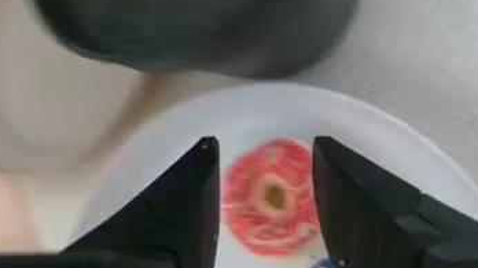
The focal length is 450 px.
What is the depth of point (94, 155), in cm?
24.6
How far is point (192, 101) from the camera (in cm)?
20.3
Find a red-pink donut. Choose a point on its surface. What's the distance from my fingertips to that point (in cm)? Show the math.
Where the fingertips would meet: pixel (273, 159), depth: about 10.9 cm
Red-pink donut: pixel (269, 210), depth: about 17.6 cm
Forward = object depth - fingertip depth = 17.6 - 10.9 = 6.7 cm
Right of the fingertips: about 0.5 cm
Down from the fingertips: about 3.2 cm
Distance = sqrt(forward^2 + right^2 + down^2) = sqrt(6.7^2 + 0.5^2 + 3.2^2) = 7.4 cm
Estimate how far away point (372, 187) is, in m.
0.07
